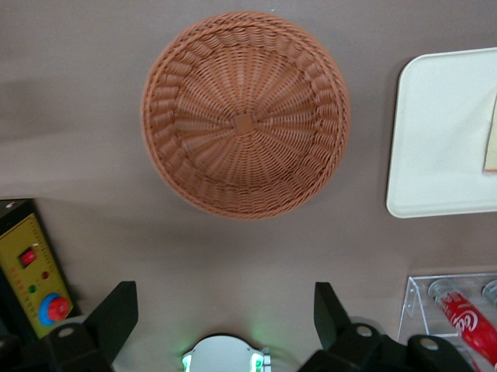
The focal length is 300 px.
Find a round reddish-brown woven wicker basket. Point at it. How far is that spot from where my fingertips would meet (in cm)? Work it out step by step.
Where the fingertips would meet: at (228, 286), depth ≈ 16.3 cm
Round reddish-brown woven wicker basket: at (245, 112), depth ≈ 45.6 cm
Forward = object depth - fingertip depth = 45.6 - 16.3 = 29.3 cm
Right of the fingertips ≈ 0.5 cm
Down from the fingertips ≈ -17.0 cm
Total distance = √(forward² + right² + down²) = √(29.3² + 0.5² + (-17.0)²) = 33.9 cm
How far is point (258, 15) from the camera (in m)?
0.359
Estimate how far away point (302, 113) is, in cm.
45.4
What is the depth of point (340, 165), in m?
0.502
